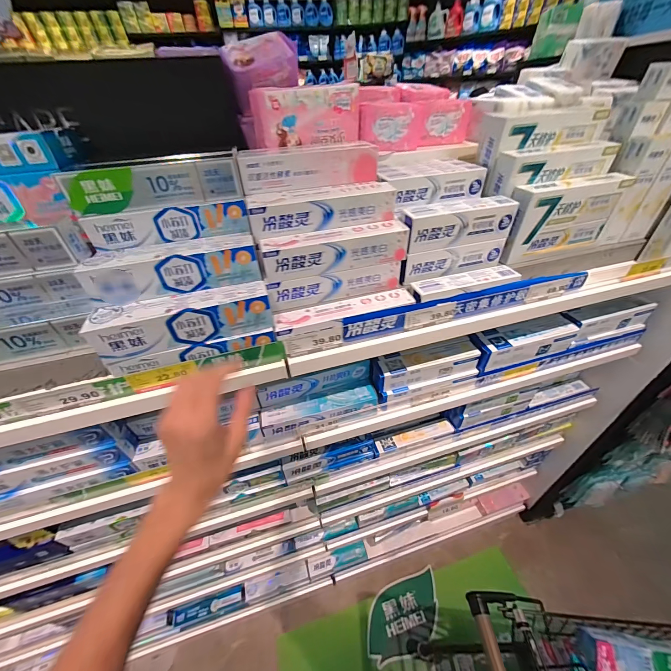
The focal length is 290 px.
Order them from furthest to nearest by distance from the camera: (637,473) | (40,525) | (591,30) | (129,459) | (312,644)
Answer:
(312,644) → (637,473) → (591,30) → (40,525) → (129,459)

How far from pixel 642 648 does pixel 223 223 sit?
1083mm

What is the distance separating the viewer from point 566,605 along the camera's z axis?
1.162 metres

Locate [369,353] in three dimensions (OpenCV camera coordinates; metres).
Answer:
(0.072, 0.038, 0.612)

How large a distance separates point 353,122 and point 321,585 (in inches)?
58.55

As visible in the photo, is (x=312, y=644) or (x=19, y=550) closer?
(x=19, y=550)

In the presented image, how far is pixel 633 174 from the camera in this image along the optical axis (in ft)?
1.713

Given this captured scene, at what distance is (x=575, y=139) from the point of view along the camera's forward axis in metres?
0.531

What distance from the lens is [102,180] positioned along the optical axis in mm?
385

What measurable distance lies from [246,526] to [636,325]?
1155mm

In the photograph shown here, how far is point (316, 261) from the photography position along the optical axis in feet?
1.458

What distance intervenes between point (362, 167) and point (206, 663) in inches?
64.38

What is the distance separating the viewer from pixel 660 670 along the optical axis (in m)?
0.548

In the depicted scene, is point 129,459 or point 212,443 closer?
point 212,443

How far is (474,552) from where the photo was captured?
1.271 metres

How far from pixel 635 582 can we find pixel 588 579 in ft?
0.579

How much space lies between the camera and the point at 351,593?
1175 millimetres

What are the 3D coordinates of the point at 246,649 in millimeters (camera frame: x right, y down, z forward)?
(-332, 1168, 1095)

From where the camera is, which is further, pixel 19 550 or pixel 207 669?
pixel 207 669

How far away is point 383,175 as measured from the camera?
1.685ft

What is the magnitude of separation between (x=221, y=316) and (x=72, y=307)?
0.234 meters

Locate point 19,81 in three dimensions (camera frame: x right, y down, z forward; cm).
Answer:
(-48.9, -39.3, 45.6)

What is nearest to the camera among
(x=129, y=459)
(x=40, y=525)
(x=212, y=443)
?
(x=212, y=443)
